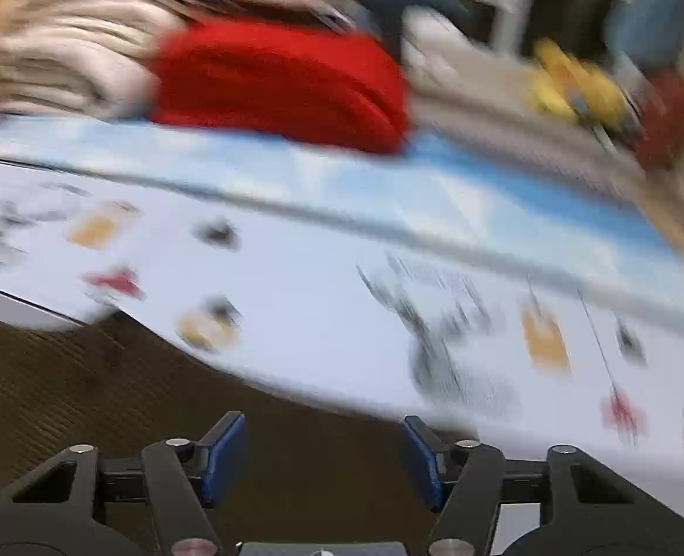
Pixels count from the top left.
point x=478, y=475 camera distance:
3.1 inches
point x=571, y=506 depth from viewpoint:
2.4 inches
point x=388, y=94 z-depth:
32.4 inches
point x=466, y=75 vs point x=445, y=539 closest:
point x=445, y=539
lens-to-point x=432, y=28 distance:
46.9 inches
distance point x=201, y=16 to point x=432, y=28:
27.8 inches
